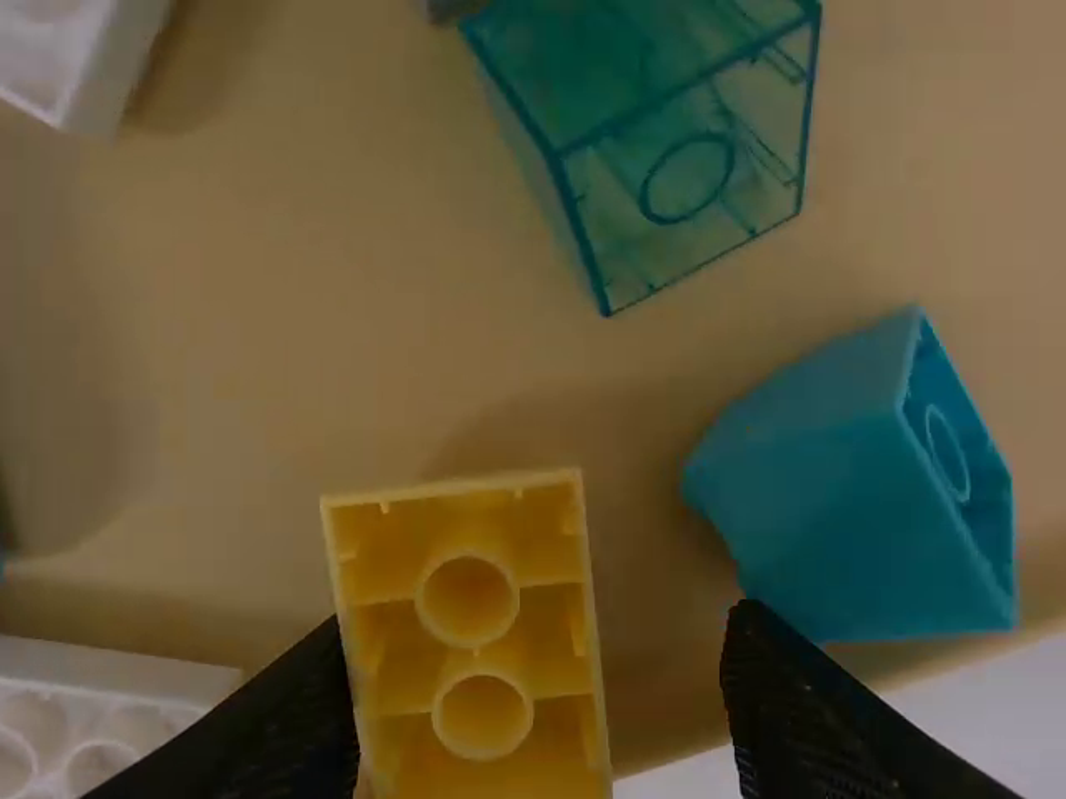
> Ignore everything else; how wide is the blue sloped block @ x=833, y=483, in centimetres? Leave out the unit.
4.1
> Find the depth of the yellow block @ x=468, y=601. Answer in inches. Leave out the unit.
3.2
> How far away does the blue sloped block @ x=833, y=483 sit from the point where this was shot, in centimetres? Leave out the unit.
7.8
